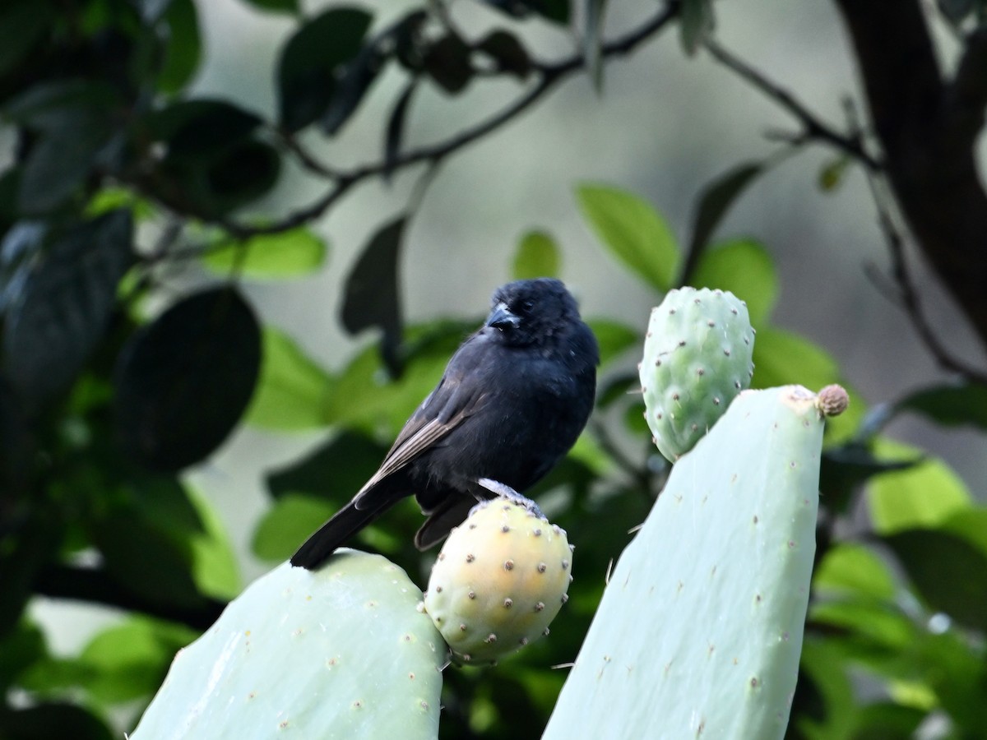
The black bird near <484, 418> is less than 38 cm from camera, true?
no

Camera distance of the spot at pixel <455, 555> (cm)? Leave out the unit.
63.1

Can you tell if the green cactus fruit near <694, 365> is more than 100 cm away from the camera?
no

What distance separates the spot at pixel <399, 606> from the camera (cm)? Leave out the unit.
65.9

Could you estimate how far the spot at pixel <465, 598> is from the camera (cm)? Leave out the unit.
62.7

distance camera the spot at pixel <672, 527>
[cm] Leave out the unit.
62.5

